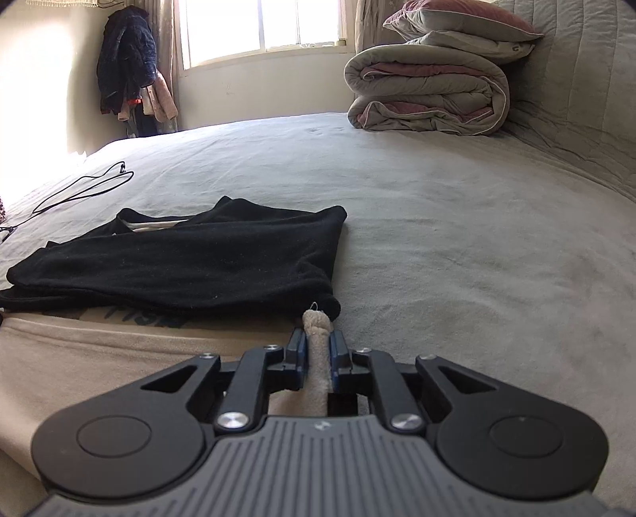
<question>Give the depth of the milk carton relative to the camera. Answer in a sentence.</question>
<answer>I don't see the milk carton anywhere in the frame.</answer>
<question>Report the depth value at the folded quilt. Answer in a sentence.</question>
<answer>It's 67.9 cm away.</answer>
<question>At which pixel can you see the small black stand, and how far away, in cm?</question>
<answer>I can't spot any small black stand.</answer>
